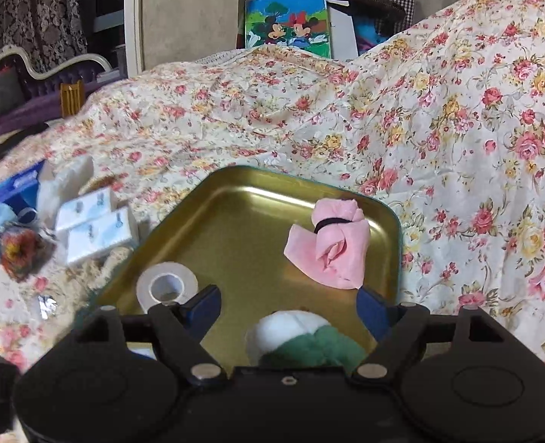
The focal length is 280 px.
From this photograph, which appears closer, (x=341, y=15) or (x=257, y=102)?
(x=257, y=102)

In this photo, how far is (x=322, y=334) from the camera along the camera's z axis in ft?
0.47

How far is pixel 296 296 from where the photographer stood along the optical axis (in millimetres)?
224

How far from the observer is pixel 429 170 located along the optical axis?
26.1 centimetres

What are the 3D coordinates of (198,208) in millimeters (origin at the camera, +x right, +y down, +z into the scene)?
(-75, -13, 280)

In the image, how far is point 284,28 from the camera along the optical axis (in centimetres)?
67.7

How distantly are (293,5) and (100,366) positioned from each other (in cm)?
89.7

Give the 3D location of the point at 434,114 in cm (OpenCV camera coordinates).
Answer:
(18.6, -12.5, 27.2)

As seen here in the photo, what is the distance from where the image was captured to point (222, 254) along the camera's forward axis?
0.829ft

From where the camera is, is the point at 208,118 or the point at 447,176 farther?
the point at 208,118

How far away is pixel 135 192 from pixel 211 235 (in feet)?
0.44

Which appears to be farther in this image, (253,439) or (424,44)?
(424,44)

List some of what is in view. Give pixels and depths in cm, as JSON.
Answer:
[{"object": "white-green plush", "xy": [303, 337], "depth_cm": 14.1}, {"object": "tray", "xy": [245, 198], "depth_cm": 31.1}]

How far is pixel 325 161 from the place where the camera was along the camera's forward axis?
39.1cm

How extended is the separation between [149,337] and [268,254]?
0.18 m

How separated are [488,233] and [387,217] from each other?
0.10m

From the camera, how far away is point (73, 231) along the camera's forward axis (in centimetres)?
23.2

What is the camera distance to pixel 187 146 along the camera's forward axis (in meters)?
0.43
